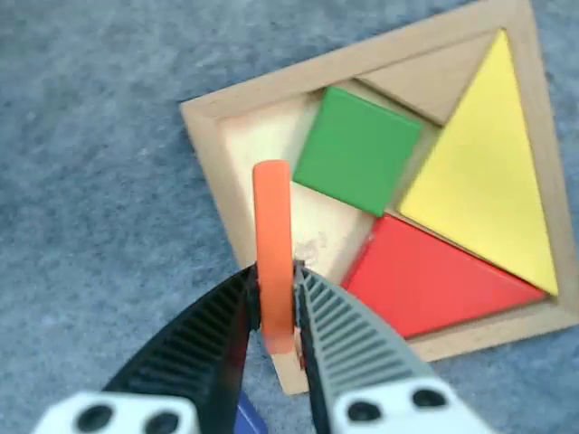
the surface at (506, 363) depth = 166 millimetres
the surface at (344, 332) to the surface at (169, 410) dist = 43 millimetres
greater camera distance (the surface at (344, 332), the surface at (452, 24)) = the surface at (452, 24)
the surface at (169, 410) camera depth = 73 millimetres
